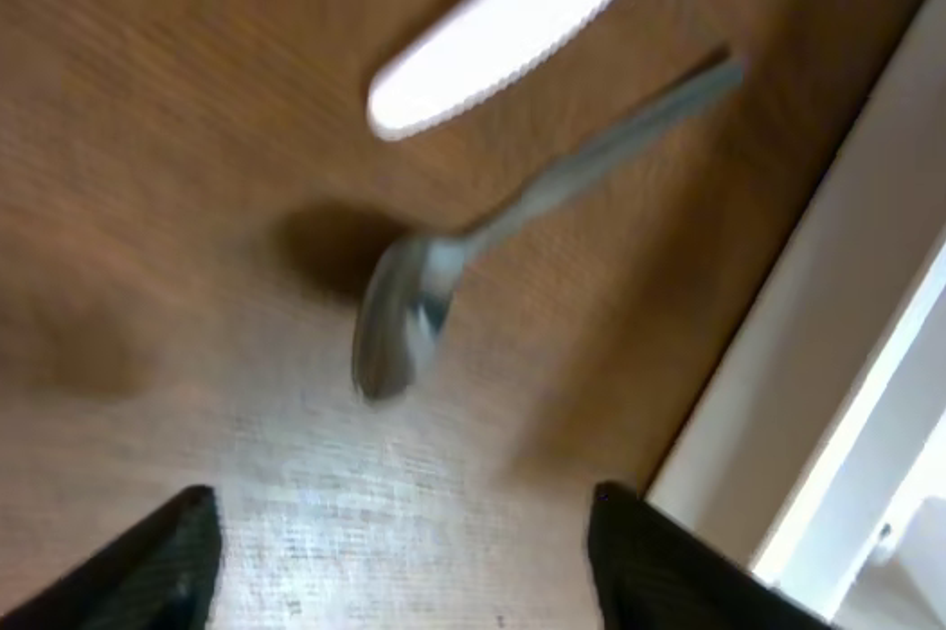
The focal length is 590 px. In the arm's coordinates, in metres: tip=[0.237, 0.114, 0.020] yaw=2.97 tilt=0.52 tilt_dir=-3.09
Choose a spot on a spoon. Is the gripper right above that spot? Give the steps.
Spoon: pixel (403, 324)
Going straight down, the gripper lands at: (320, 412)
Gap right in the image ≈ 0.011 m
Gap up in the image ≈ 0.024 m
Image right, in the arm's axes = (cos(yaw), sin(yaw)) = (cos(2.97), sin(2.97)) = (-0.985, 0.171)
Image up, in the arm's axes = (-sin(yaw), cos(yaw)) = (-0.171, -0.985)
Move = gap right × image right + gap up × image up = 0.011 × (-0.985, 0.171) + 0.024 × (-0.171, -0.985) = (-0.015, -0.022) m
Target = tip + move = (0.237, 0.114) + (-0.015, -0.022) = (0.222, 0.092) m
Length of the move = √((-0.015)² + (-0.022)²) = 0.027 m
Lined up (within 0.02 m)? 0.027 ≥ 0.02, so no
